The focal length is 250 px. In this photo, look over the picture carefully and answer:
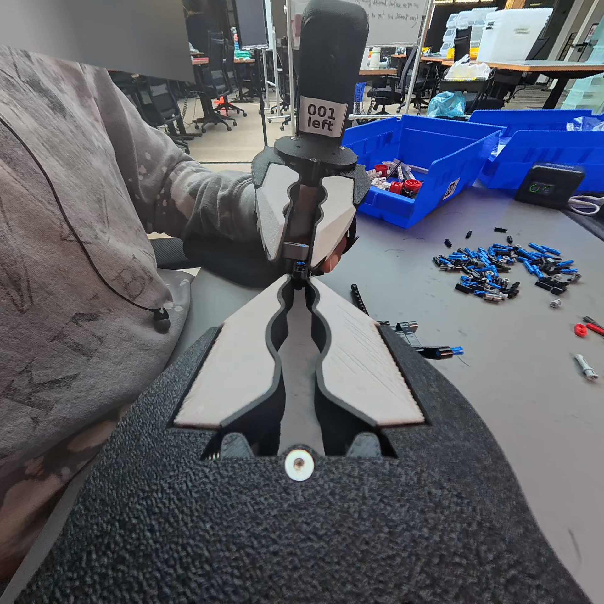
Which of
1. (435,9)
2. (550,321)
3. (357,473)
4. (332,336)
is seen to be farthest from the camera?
(435,9)

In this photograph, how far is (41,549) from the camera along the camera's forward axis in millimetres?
150

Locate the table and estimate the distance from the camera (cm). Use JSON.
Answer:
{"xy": [490, 376], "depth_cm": 22.5}

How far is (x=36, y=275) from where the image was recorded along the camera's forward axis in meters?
0.156

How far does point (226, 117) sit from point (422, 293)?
5.213m

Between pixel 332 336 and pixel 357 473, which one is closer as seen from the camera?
pixel 357 473

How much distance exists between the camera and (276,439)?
0.191 metres

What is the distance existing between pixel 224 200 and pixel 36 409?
256 millimetres

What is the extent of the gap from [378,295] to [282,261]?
0.126 m

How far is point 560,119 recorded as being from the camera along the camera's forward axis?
57.1 centimetres

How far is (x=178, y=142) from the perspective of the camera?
3.230m

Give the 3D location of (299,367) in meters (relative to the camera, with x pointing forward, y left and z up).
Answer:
(0.235, 0.002, -0.061)

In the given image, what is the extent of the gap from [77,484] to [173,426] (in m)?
0.189

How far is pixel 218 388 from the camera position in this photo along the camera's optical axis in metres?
0.072

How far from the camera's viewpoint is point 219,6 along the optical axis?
4040 millimetres

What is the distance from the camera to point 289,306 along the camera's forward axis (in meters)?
0.127

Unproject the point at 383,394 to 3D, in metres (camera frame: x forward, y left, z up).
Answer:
(0.071, -0.023, -0.026)

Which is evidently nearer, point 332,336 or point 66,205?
point 332,336
